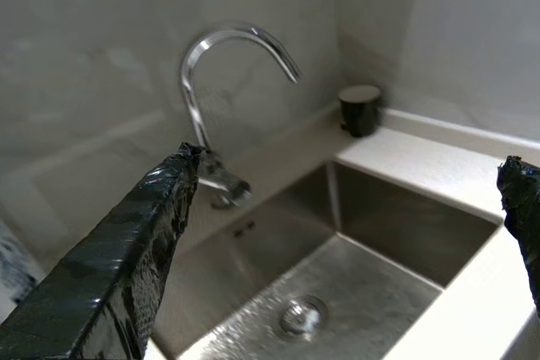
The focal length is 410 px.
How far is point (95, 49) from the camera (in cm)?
60.9
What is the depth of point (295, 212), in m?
0.861
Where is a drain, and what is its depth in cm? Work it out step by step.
Pixel: (304, 313)
Endpoints: (279, 315), (326, 319)
Size in the image = sqrt((326 - 279)**2 + (319 - 315)**2) = 47 px
True size ~ 9.6 cm
Distance = focal length * true size / size in the image = 410 * 9.6 / 47 = 83.7 cm
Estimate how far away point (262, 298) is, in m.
0.854
